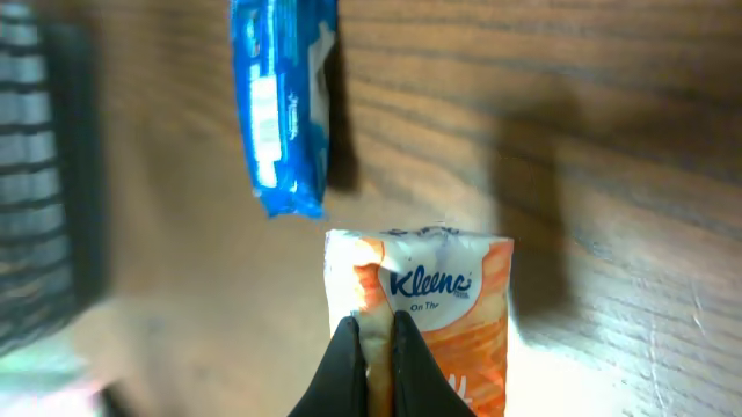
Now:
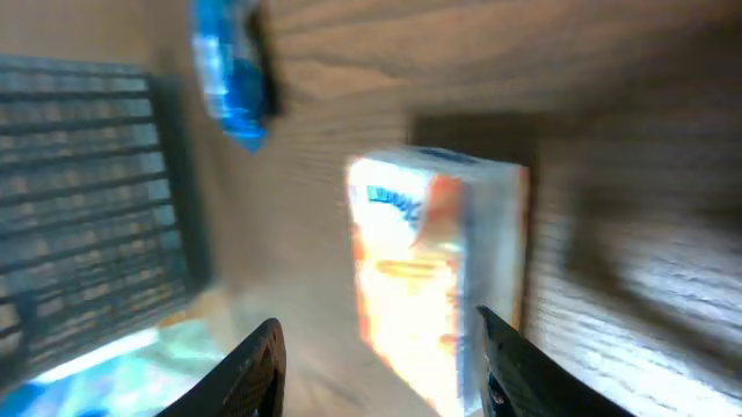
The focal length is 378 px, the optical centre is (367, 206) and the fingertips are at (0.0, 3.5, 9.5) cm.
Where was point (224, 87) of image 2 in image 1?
[280, 150]
